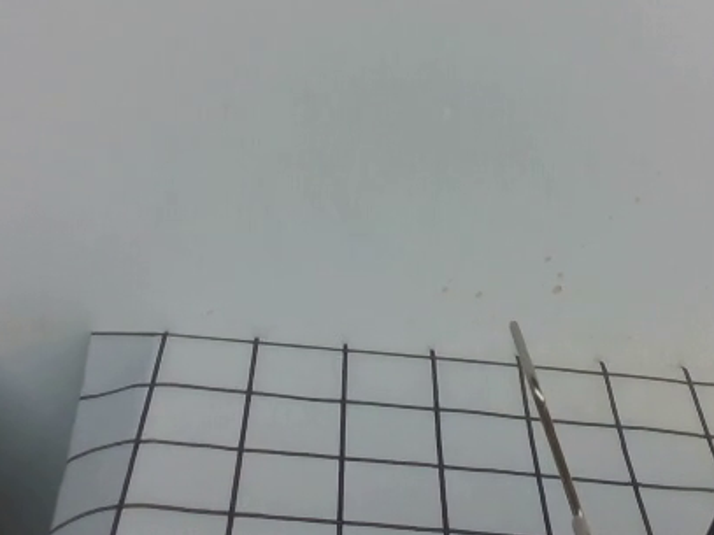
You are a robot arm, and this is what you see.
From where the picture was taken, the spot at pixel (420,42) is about 0.524 metres away.
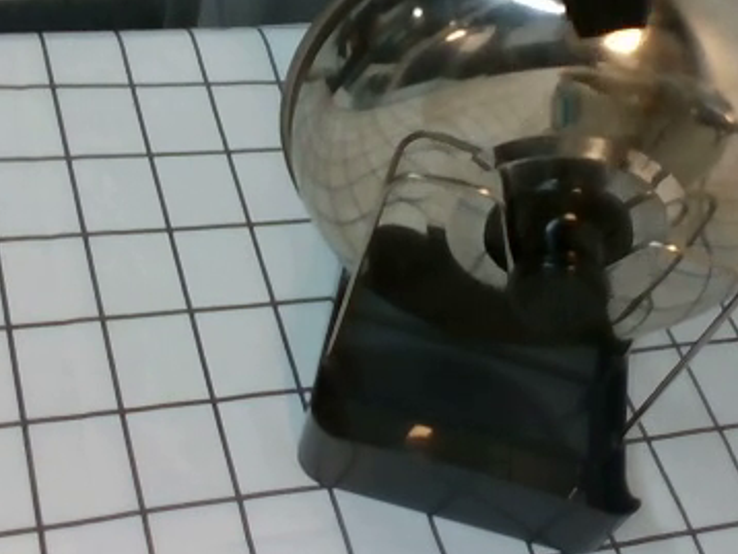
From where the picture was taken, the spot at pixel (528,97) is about 0.411 metres away.
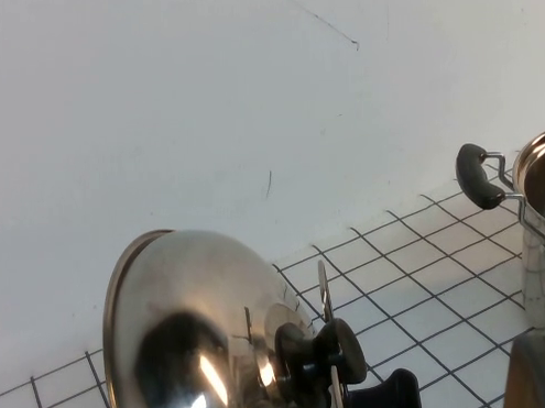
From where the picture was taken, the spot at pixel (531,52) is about 0.755 metres away.
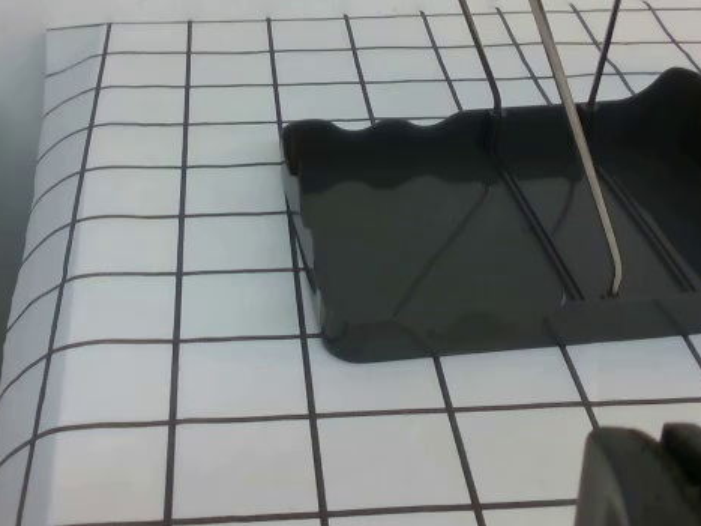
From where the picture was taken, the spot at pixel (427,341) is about 0.358 metres away.
